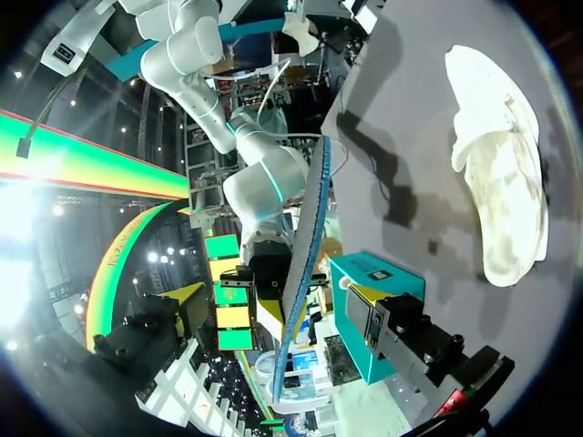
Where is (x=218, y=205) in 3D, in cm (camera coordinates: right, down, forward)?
(-83.3, -15.8, 229.7)

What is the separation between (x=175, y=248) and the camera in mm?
5660

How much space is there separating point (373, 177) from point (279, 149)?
0.312 m

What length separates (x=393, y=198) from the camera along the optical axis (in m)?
0.443

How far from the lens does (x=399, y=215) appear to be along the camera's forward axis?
0.427 meters

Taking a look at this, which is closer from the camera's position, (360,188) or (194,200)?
(360,188)

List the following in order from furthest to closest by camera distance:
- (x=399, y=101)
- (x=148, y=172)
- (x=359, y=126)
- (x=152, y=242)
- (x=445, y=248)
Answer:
(x=152, y=242), (x=148, y=172), (x=359, y=126), (x=399, y=101), (x=445, y=248)

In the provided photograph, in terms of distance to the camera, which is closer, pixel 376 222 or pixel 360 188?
pixel 376 222

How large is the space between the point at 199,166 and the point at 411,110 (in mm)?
2443

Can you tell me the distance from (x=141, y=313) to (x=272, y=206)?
0.316 meters

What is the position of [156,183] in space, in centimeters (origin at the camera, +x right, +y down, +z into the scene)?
(-329.9, -88.4, 408.6)

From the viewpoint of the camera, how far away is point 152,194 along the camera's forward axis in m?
4.127

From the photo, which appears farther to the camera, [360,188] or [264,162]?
[360,188]

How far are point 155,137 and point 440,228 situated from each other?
6.465 meters

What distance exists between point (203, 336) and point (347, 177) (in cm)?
750.2

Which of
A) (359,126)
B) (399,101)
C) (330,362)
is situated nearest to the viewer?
(399,101)

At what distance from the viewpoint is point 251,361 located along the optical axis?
18.828ft

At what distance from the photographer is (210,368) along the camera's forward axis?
211.28 inches

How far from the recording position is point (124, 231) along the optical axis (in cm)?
357.9

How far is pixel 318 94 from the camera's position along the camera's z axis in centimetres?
221.3

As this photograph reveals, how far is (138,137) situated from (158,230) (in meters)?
2.820

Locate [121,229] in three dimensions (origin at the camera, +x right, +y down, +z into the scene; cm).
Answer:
(-425.6, 31.0, 367.1)

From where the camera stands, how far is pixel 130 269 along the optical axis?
3.617 metres
